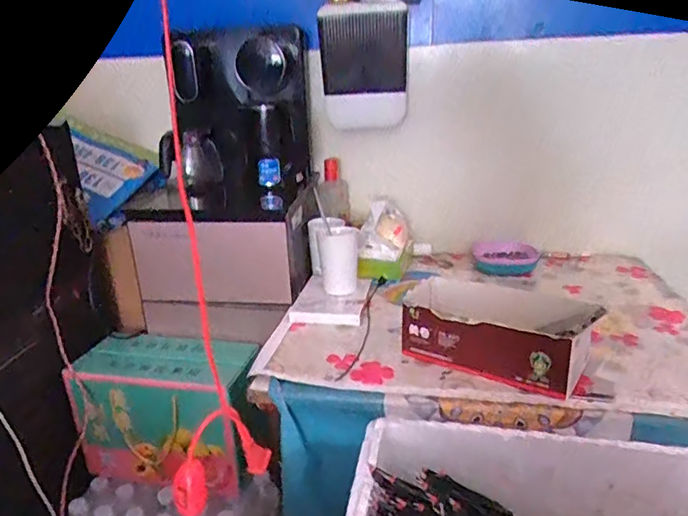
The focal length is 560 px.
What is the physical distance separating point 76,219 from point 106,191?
13.2 centimetres

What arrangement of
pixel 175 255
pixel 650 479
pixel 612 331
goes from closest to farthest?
pixel 650 479 < pixel 612 331 < pixel 175 255

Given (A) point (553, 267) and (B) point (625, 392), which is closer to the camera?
(B) point (625, 392)

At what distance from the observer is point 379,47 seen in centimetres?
98.9

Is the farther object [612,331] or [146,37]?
[146,37]

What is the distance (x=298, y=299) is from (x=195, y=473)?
21.63 inches

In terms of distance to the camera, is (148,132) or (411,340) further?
(148,132)

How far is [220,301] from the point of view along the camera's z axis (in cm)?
104.8

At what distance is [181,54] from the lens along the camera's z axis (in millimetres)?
1047

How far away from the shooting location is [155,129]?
1179mm

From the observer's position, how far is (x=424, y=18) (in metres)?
1.07

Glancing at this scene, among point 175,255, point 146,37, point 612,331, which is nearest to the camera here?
point 612,331

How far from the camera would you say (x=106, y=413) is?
995mm

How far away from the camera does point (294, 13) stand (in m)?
1.05

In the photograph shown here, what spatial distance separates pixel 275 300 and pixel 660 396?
0.63 m

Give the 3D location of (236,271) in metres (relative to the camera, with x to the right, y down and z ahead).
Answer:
(-0.196, 0.025, 1.014)

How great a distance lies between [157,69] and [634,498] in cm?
111.1

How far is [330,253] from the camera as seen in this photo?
1.05 meters

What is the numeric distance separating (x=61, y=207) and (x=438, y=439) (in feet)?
2.47

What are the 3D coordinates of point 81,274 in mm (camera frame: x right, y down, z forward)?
(-485, 30, 1022)

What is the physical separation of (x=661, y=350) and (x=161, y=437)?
0.84 meters

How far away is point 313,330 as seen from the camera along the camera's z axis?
949mm

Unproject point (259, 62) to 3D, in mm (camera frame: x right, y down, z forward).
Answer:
(-159, -366, 1056)
